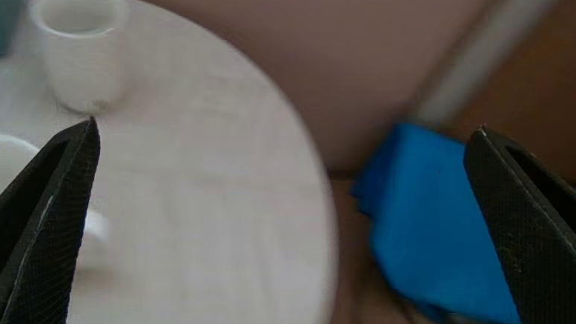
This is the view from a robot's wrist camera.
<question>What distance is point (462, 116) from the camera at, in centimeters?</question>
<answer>Approx. 73.6 cm.</answer>
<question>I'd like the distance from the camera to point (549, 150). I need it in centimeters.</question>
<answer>Approx. 73.7 cm.</answer>
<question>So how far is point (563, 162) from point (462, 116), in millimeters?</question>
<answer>Approx. 174 mm.</answer>
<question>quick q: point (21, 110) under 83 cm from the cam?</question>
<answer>Yes.</answer>
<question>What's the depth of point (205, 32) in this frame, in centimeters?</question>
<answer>Approx. 54.9 cm.</answer>
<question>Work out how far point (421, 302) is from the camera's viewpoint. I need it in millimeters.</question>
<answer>Approx. 672 mm.</answer>
